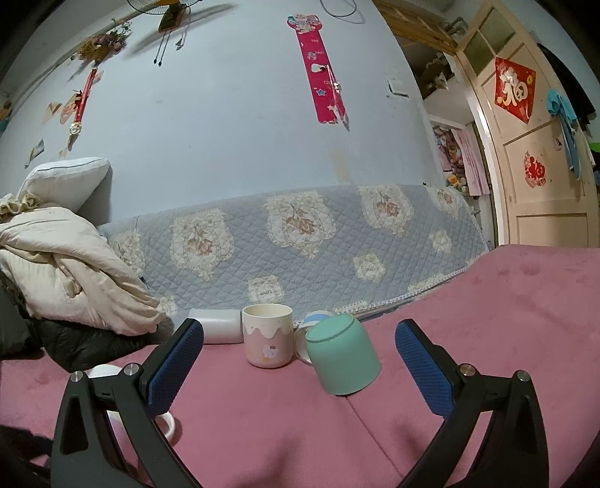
What's the distance from my viewpoint to the surface at (422,90) (millimetres)? Reply in plain English.
Maybe 1816 mm.
From where the camera is, is the grey quilted backrest at (300,240) the more distant one compared to the surface at (427,103)? Answer yes or no.
no
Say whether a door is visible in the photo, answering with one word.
Yes
What's the camera depth reading for the mint green cup at (342,360) (millimetres)? Reply in plain English.
It's 262 mm away.
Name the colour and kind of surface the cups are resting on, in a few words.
A pink fabric surface
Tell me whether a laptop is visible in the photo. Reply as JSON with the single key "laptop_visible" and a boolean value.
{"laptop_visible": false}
Out of the surface at (368,97) and the upright pink-and-cream cup at (267,336), which one is the farther away? Reply in plain English.
It would be the surface at (368,97).
